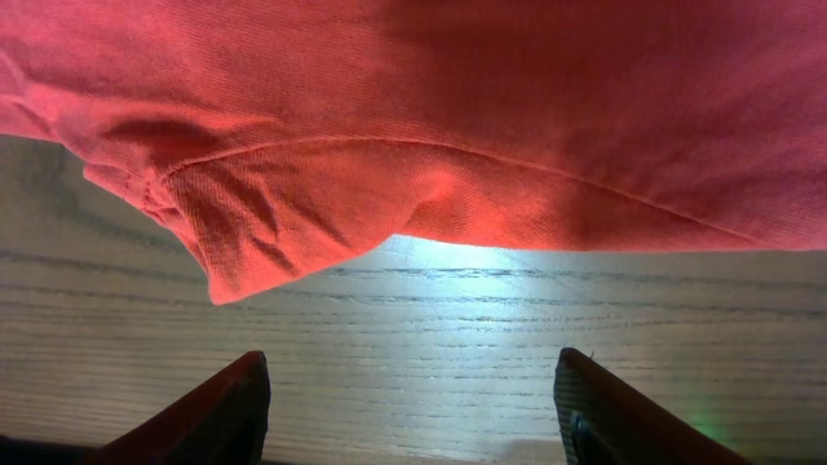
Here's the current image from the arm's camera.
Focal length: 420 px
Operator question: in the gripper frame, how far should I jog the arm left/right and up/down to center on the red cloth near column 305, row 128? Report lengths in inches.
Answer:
left: 1.1 in and up: 2.0 in
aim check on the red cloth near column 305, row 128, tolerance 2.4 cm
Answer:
no
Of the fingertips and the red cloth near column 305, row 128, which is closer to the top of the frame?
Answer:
the red cloth near column 305, row 128
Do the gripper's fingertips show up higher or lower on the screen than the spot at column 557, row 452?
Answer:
higher
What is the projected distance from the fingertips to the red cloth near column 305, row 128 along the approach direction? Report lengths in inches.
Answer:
1.5 in
